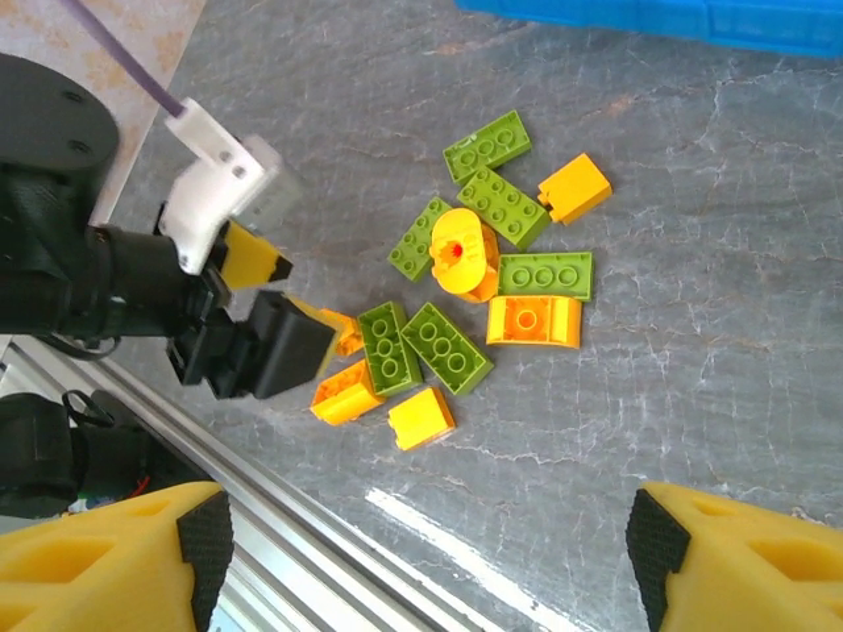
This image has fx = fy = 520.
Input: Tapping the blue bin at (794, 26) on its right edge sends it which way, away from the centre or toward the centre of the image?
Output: toward the centre
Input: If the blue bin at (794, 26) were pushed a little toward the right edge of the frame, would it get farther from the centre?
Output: yes
